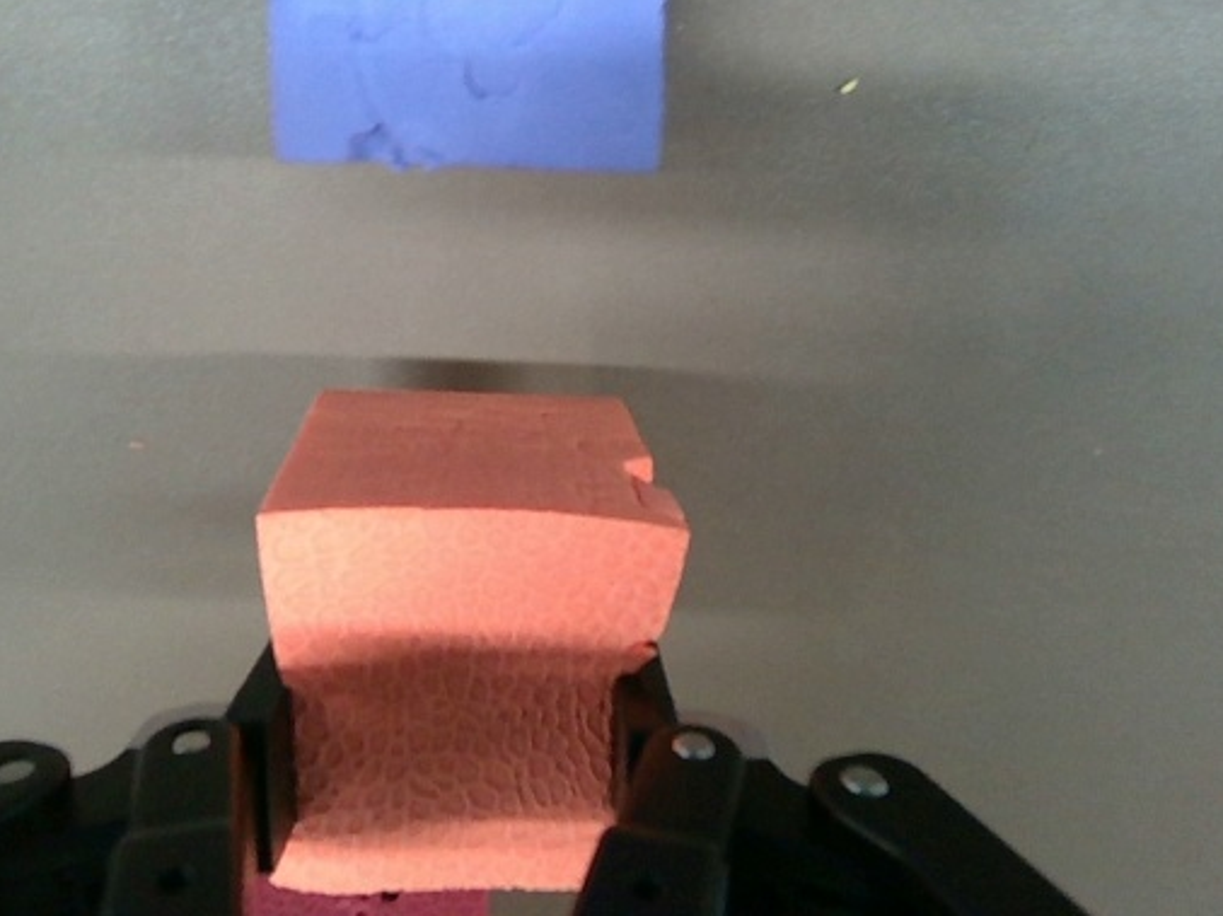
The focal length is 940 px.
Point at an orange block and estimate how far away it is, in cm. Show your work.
Location: (472, 552)
Edge pixels: (274, 642), (653, 642)
Apparent span = 653 - 274 = 379 px
Physical span ≈ 5.4 cm
Depth = focal length · physical span / apparent span = 940 · 5.4 / 379 = 13.4 cm
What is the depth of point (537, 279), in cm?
21.4
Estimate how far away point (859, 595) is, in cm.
23.6
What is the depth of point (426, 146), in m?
0.148
